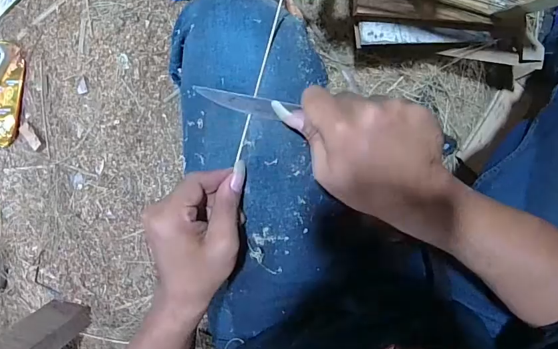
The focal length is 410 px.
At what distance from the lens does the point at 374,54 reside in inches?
28.19

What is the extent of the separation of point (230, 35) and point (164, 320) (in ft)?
0.844

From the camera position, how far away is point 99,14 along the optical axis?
83.3 cm

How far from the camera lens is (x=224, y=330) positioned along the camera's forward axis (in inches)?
18.70

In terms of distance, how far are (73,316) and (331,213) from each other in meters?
0.778

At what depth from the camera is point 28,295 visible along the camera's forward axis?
0.997 metres

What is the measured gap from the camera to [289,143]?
0.355 metres

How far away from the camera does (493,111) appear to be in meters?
0.765

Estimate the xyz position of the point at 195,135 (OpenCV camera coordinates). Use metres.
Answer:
(-0.075, -0.034, 0.367)

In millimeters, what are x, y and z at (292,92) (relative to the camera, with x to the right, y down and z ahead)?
(12, -69, 343)

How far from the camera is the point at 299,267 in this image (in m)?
0.403

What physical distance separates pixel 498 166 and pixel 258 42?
0.339m

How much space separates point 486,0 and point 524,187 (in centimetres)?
30.0

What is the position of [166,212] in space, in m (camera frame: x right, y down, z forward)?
(-0.087, 0.031, 0.316)

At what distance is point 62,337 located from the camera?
2.812 ft

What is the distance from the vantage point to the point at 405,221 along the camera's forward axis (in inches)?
12.03
